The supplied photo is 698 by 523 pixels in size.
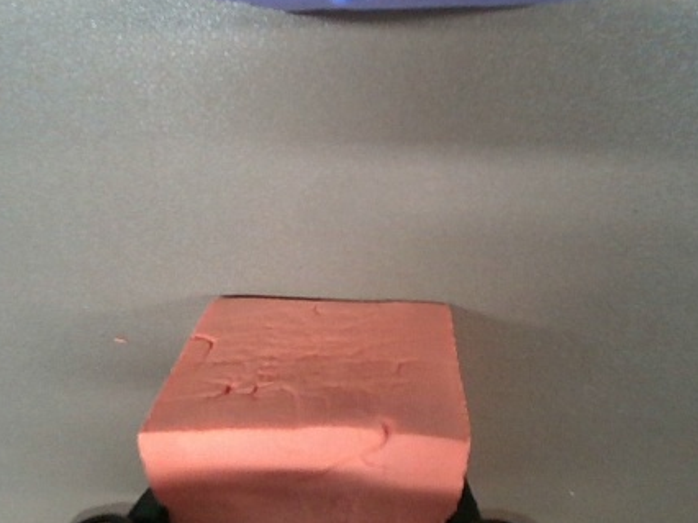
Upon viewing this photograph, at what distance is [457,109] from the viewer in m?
0.151

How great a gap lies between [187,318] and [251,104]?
0.202 feet

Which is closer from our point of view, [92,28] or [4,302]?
[92,28]

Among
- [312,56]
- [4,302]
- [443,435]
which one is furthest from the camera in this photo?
[4,302]

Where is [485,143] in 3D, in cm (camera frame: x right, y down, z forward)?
(3.3, -2.9, 15.3)

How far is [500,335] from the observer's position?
6.68 inches

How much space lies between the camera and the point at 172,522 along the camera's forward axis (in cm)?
12.7

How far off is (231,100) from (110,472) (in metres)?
0.121

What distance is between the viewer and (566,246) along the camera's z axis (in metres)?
0.160

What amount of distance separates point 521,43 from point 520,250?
0.050 metres

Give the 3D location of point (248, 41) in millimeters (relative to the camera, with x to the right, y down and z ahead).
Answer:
(-24, -52, 150)

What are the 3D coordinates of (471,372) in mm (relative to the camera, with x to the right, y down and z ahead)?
(34, 31, 174)

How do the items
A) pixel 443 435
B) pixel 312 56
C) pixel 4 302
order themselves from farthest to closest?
pixel 4 302 > pixel 312 56 > pixel 443 435

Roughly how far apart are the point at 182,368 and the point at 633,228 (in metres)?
0.113

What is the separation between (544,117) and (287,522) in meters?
0.107

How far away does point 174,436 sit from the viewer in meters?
0.116

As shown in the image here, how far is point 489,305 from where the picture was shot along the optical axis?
16.7cm

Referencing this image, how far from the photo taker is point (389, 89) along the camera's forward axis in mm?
151

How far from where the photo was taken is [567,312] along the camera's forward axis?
0.166 meters

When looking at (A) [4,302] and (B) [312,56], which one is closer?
(B) [312,56]

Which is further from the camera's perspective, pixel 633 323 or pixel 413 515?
pixel 633 323

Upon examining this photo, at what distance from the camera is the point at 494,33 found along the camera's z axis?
145 mm

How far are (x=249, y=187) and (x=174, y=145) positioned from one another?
21 millimetres
